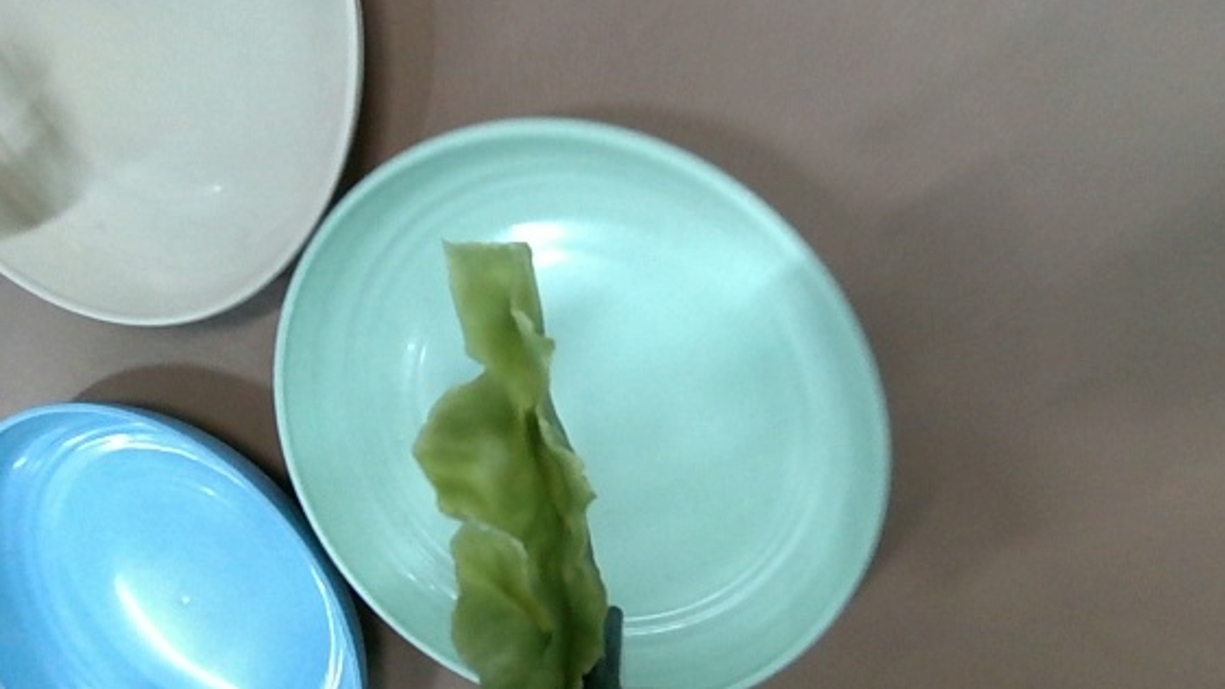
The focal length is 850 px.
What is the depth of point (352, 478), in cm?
28.2
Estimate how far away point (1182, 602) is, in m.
0.242
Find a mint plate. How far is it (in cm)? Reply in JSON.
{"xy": [670, 404], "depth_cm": 25.4}
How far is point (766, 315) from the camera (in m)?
0.234
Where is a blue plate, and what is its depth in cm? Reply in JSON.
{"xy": [136, 598], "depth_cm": 36.1}
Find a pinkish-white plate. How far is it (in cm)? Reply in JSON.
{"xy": [123, 77], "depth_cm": 28.7}
